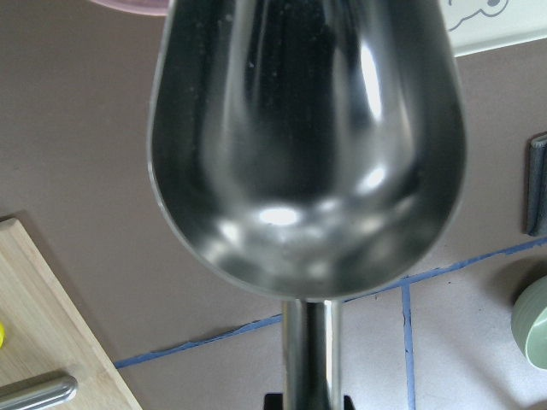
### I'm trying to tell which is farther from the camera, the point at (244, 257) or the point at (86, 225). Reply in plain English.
Comparing how far the point at (244, 257) and the point at (86, 225) are from the camera, the farther is the point at (86, 225).

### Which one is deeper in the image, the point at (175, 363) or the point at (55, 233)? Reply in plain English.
For the point at (55, 233) versus the point at (175, 363), the deeper object is the point at (175, 363).

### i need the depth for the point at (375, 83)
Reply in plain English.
Relative to the camera, the point at (375, 83) sits at a depth of 3.9 in.

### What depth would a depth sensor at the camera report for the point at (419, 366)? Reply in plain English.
The camera depth at the point at (419, 366) is 20.7 in.

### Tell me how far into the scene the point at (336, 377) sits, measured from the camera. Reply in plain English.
The point at (336, 377) lies at roughly 3.9 in from the camera.

